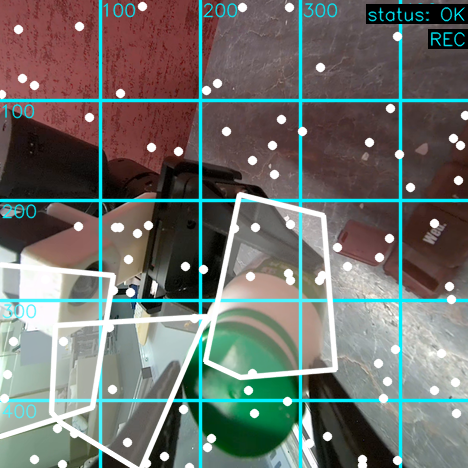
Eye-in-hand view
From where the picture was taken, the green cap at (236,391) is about 8.3 cm away.
